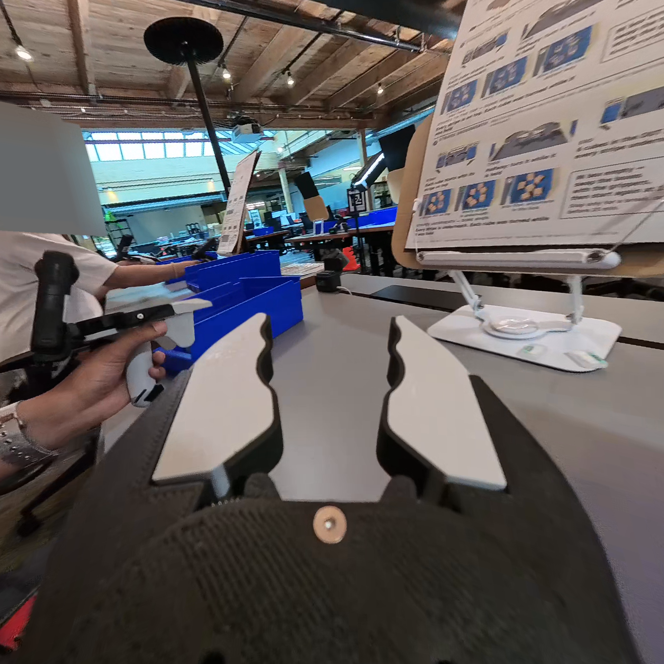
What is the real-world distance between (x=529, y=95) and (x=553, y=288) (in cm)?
198.6

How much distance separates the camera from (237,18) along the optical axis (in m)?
3.65

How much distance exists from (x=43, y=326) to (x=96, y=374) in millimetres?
68

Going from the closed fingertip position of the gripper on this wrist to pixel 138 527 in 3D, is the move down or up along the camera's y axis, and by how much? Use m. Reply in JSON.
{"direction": "down", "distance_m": 0.044}

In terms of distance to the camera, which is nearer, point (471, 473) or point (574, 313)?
point (471, 473)

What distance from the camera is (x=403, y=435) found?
7.2 centimetres

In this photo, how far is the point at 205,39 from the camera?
1.53 m

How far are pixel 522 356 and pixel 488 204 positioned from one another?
0.661 ft

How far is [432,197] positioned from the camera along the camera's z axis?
1.333 feet

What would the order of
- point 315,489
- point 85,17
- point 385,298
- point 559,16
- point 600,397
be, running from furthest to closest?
point 85,17
point 385,298
point 559,16
point 600,397
point 315,489

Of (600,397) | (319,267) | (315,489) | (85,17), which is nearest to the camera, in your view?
(315,489)

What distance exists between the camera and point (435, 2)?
9.414 feet

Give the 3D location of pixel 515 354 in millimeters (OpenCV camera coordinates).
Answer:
(248, 31, 376)

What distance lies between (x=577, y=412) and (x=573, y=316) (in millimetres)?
178

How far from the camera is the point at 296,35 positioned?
3.86 m

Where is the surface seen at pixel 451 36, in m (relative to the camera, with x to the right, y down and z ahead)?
(1.371, -3.404, 3.205)

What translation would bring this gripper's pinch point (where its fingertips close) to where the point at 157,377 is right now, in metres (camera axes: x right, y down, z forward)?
(-0.227, 0.066, 0.216)

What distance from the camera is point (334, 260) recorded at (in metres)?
0.85

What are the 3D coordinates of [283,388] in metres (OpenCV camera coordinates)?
(-0.072, 0.083, 0.410)

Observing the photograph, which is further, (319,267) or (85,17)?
(85,17)

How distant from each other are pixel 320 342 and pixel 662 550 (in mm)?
443

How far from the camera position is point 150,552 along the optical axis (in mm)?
47

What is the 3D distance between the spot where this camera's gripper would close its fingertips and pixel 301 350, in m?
0.38

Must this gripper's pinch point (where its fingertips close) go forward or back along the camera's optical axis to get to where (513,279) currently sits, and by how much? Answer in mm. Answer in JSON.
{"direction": "forward", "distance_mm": 2500}

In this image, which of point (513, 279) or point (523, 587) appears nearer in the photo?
point (523, 587)

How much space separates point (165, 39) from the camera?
1.47 meters

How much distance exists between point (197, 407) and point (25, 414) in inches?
12.84
